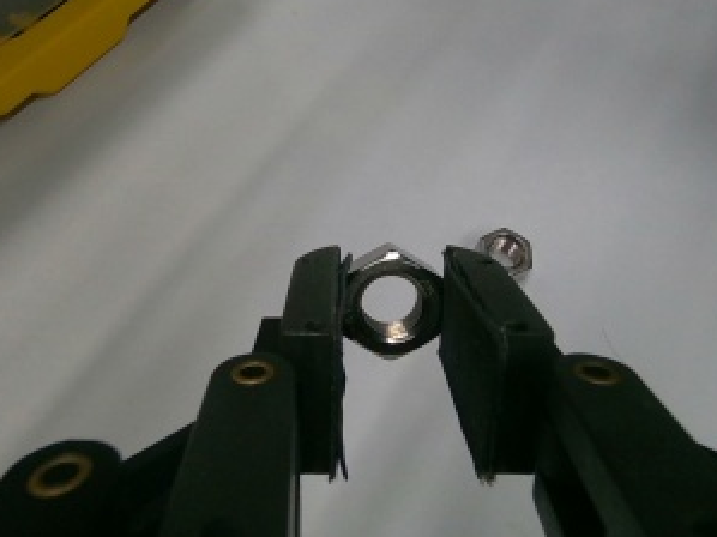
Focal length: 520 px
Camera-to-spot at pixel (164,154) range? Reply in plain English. The camera is 231 mm from the spot at pixel (164,154).
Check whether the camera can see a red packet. No.
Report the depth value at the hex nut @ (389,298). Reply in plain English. About 205 mm from the camera.
